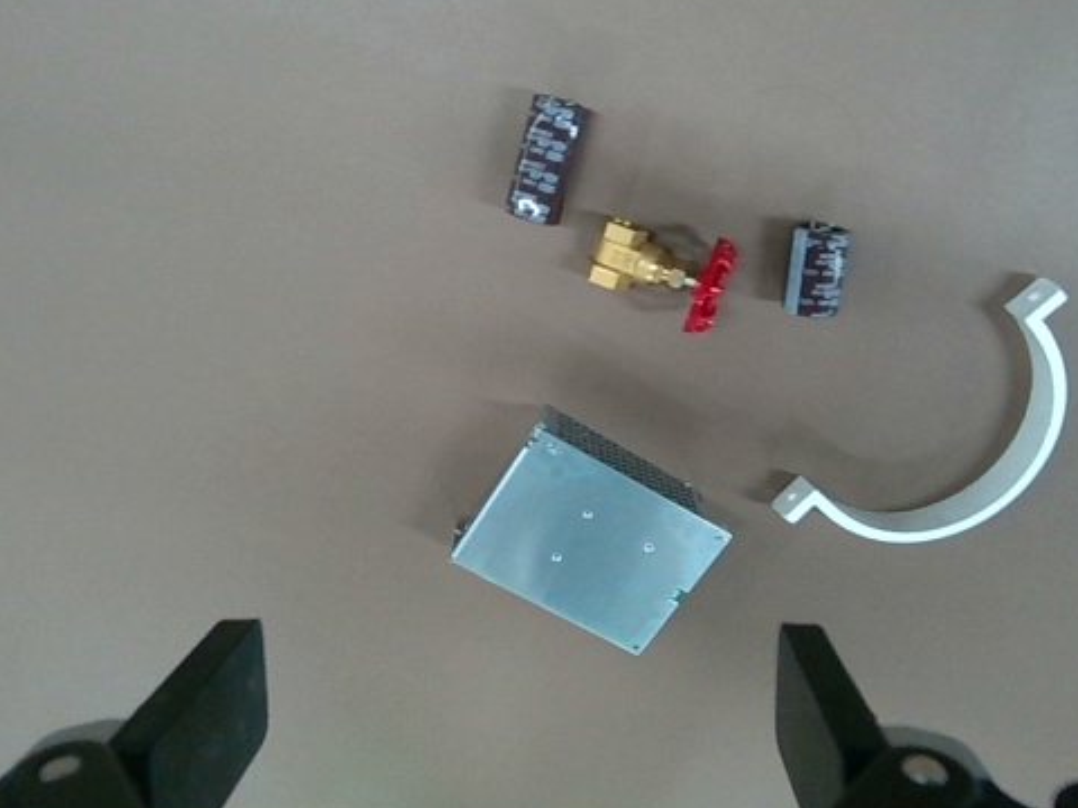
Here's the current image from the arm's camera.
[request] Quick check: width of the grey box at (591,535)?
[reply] 13.2 centimetres
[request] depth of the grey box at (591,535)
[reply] 49.2 centimetres
